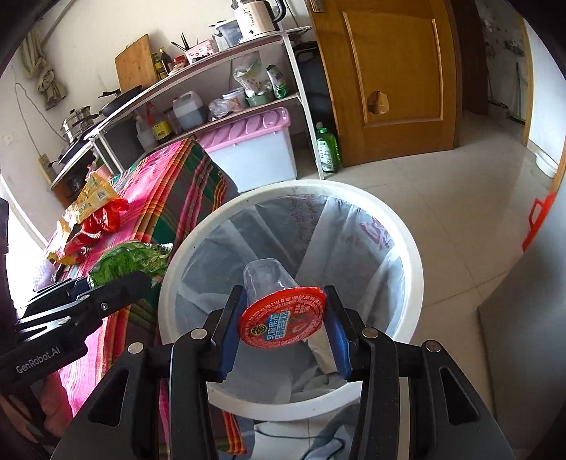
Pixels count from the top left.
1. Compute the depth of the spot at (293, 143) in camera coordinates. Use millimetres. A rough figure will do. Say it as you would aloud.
One thousand two hundred ninety millimetres.
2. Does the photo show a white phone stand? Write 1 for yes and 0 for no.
0
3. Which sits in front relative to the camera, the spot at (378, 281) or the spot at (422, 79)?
The spot at (378, 281).
